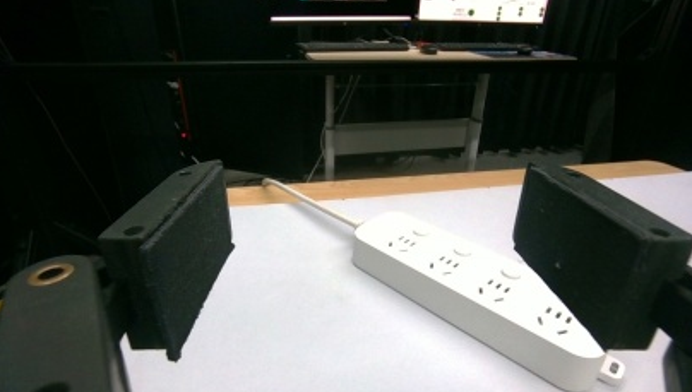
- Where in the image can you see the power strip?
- (x=483, y=293)
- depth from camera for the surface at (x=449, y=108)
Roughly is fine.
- Approximately 225 cm.
